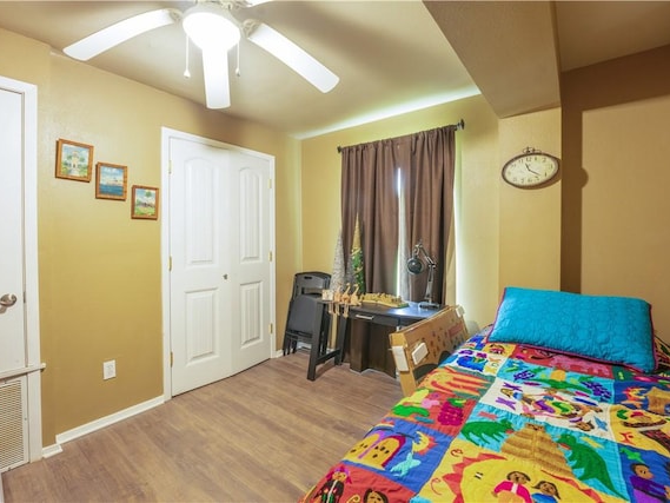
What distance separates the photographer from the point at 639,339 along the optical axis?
58.1 inches

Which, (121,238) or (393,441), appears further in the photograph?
(121,238)

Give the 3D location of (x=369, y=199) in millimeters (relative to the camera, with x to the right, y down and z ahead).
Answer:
(318, -489, 3008)

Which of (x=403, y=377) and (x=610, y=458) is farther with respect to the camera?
(x=403, y=377)

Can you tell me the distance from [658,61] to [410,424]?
8.33 ft

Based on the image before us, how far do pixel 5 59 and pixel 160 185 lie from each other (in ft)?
3.35

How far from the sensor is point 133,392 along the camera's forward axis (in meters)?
2.29

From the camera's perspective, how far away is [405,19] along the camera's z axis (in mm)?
1635

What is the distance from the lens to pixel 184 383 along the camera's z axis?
2.57 meters

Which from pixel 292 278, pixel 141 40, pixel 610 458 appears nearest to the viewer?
pixel 610 458

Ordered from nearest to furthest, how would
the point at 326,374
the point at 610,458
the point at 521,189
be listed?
1. the point at 610,458
2. the point at 521,189
3. the point at 326,374

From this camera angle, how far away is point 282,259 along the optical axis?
11.3ft

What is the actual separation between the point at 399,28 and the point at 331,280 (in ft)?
7.22

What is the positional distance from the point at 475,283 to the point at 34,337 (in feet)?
9.80

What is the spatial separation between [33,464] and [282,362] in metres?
1.91

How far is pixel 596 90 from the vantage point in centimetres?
210

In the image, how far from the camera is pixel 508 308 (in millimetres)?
1827

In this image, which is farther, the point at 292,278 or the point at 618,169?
the point at 292,278

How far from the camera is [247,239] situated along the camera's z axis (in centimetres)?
308

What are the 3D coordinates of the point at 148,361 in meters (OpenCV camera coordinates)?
(-1.42, 0.84, 2.37)

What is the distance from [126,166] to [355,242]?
6.42ft

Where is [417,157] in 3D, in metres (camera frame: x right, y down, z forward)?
(0.70, -0.81, 2.75)

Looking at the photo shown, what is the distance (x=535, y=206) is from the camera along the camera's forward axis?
2.13 meters
